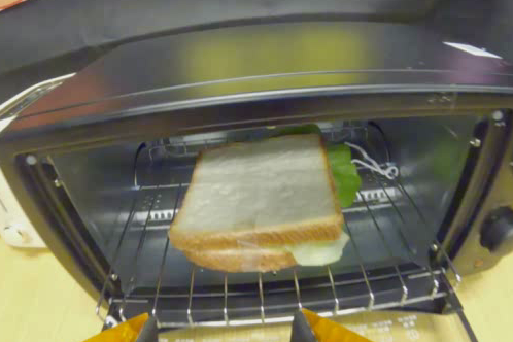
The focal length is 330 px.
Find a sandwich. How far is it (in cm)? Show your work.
Position in the image: (258, 221)
Endpoints: (176, 215), (339, 195)
Apparent size = √((339 - 176)² + (215 - 195)²) = 164 px
Real size ≈ 10.2 cm
Distance from the camera = focal length · real size / apparent size = 330 · 10.2 / 164 = 20.5 cm
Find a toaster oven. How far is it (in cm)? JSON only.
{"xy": [148, 108], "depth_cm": 12.8}
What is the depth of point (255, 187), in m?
0.217
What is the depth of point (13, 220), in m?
0.286
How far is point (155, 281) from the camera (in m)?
0.243
